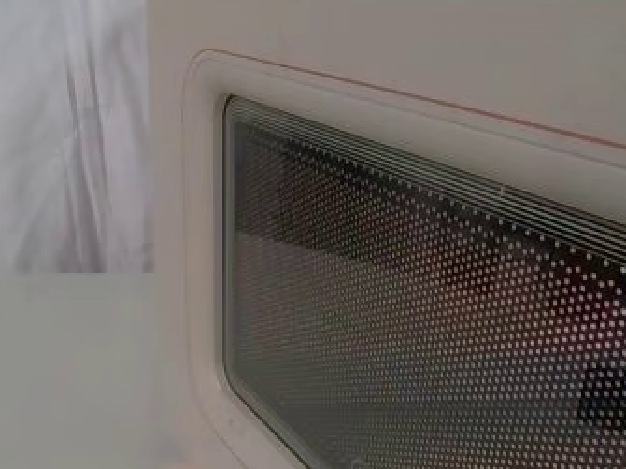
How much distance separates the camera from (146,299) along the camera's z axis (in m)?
0.57

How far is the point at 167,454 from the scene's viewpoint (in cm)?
39.2

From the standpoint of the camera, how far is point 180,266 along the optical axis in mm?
329

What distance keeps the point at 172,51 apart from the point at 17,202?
0.43 meters

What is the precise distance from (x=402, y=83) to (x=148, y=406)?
0.31 m

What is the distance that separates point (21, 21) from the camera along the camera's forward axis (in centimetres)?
61.9

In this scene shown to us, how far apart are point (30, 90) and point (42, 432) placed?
0.34m

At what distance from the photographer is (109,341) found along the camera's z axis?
0.51 meters

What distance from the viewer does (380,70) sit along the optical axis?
0.645 feet

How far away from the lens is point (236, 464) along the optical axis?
32.1 cm

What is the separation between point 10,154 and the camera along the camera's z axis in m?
0.65

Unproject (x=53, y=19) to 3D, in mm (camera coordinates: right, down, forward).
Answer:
(-217, -179, 622)

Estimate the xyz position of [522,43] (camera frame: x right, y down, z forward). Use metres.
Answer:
(0.043, -0.039, 0.155)

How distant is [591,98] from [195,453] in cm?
27.7

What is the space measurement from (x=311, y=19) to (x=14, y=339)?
381mm

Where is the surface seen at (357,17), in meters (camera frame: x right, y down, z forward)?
(0.012, -0.057, 0.201)

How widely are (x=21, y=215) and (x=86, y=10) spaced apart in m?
0.19

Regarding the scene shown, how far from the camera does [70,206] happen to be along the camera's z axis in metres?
0.68
